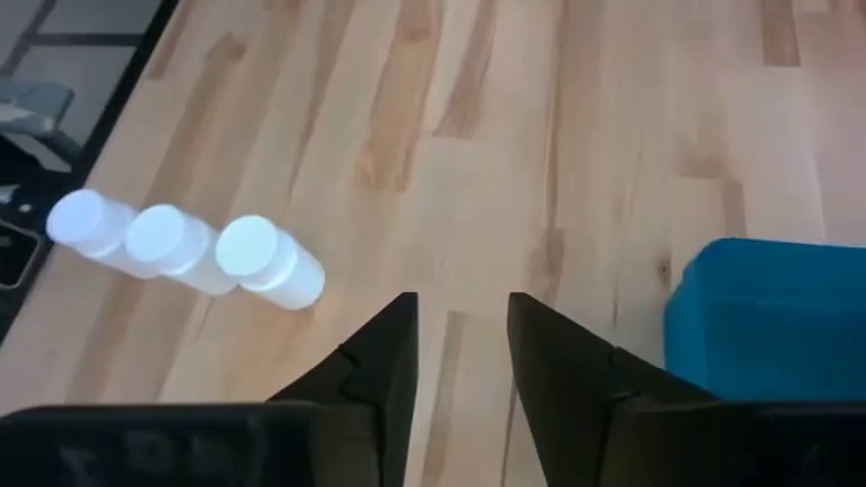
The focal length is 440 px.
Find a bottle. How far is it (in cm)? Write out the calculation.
Location: (263, 256)
Endpoints: (248, 290), (293, 239)
Span in pixels = √((293 − 248)² + (290 − 239)²) = 68 px
True span ≈ 3.7 cm
Distance = focal length × true span ÷ span in pixels = 440 × 3.7 ÷ 68 = 23.9 cm
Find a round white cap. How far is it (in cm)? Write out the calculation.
Location: (88, 218)
Endpoints: (76, 249), (100, 195)
Span in pixels = √((100 − 76)² + (249 − 195)²) = 59 px
True span ≈ 3.5 cm
Distance = focal length × true span ÷ span in pixels = 440 × 3.5 ÷ 59 = 26.1 cm
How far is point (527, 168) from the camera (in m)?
0.314
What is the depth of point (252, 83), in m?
0.384
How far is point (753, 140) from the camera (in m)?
0.297
